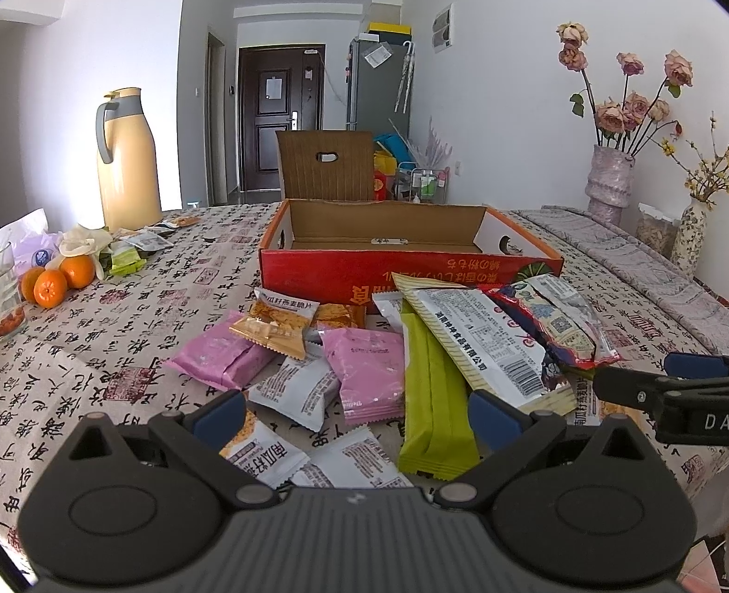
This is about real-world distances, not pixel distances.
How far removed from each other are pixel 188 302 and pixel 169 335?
6.6 cm

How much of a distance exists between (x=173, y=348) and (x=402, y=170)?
2.316m

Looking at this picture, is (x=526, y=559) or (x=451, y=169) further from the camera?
(x=451, y=169)

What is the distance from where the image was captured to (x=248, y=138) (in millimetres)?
4276

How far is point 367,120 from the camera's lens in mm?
2903

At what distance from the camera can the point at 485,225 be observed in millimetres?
538

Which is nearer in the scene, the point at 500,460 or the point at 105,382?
the point at 500,460

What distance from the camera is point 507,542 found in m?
0.042

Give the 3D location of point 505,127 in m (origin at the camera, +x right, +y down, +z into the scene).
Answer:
(0.670, -0.809, 1.425)

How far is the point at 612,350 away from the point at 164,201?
3.046m

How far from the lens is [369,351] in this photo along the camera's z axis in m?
0.256

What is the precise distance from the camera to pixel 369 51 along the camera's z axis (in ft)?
8.452

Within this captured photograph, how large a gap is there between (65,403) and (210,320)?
171 mm

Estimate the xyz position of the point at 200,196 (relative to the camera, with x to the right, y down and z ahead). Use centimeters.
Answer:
(-159.7, -98.9, 304.9)

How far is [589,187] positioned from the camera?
766 millimetres

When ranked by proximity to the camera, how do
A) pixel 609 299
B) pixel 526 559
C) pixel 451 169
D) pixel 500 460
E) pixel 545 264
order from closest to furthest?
pixel 526 559, pixel 500 460, pixel 545 264, pixel 609 299, pixel 451 169

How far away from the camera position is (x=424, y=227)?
54.9cm

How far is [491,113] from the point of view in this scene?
4.997 feet

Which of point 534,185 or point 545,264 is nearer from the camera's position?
point 545,264

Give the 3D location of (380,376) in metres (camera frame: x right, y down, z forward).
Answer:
(0.011, 0.055, 0.235)

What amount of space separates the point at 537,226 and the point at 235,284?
69.5 centimetres

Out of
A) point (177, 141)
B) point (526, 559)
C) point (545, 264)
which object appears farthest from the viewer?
point (177, 141)

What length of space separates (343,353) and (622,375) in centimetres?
18.4
